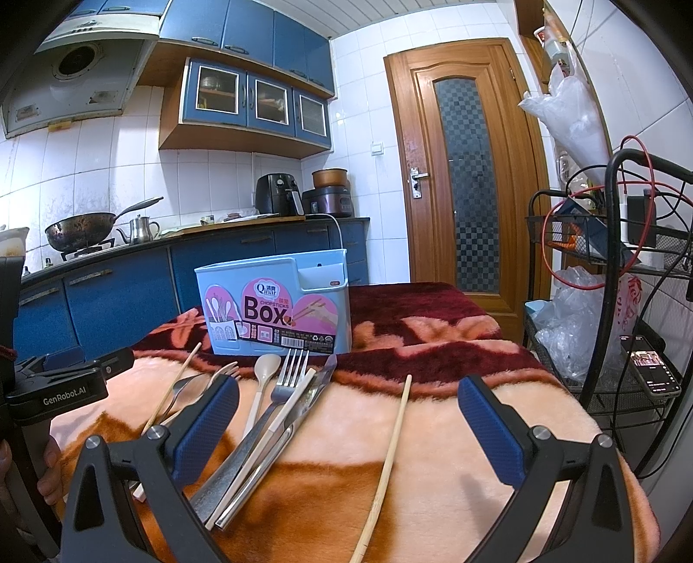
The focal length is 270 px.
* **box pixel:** (277, 310)
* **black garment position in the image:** not in the image
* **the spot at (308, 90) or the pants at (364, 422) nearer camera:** not in this picture
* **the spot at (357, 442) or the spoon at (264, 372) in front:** spot at (357, 442)
